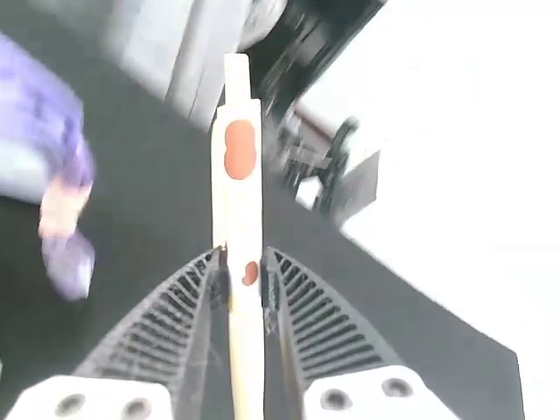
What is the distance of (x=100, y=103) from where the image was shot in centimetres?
37.2

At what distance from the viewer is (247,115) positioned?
12.1 centimetres

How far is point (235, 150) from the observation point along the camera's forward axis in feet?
0.401

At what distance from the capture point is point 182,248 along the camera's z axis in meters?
0.343

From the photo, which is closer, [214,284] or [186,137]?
[214,284]

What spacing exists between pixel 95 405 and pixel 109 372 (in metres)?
0.011

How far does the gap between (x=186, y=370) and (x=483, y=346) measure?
0.532 m

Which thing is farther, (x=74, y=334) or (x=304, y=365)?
(x=74, y=334)

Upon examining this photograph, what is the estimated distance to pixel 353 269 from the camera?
1.465 feet

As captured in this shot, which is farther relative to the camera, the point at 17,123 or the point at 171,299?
the point at 17,123

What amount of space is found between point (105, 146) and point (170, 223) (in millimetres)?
89

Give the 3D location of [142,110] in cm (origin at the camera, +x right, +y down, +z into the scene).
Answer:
(-13.2, -9.6, 39.6)

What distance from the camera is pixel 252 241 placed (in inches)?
5.12

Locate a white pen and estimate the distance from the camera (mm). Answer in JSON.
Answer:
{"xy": [238, 174], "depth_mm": 124}

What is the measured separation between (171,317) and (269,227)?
307mm

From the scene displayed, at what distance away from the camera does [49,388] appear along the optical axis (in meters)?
0.075

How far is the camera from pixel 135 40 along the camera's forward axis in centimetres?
62.0

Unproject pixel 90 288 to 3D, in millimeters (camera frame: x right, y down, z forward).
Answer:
(-135, 59, 292)
